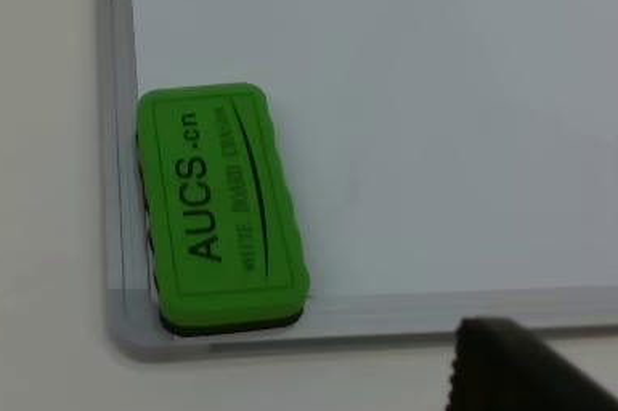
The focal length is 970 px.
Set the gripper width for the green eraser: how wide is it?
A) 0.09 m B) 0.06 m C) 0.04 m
B) 0.06 m
